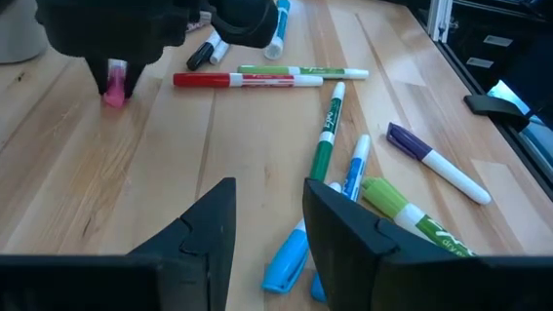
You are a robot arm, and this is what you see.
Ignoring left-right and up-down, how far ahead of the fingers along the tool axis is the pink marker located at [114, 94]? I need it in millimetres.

130

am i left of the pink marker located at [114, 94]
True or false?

false

